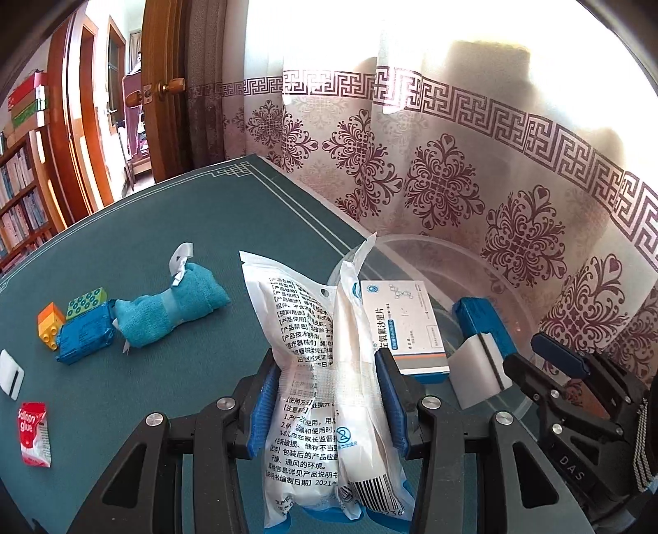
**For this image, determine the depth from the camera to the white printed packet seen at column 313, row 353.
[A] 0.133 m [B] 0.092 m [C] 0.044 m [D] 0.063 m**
B

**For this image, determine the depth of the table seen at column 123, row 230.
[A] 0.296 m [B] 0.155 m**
A

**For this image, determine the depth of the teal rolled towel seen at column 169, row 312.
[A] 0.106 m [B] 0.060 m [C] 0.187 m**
C

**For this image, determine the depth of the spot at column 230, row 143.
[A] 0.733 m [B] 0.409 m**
A

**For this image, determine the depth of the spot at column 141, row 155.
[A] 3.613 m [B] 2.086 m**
B

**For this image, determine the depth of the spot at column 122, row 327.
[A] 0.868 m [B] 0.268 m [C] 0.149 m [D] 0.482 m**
C

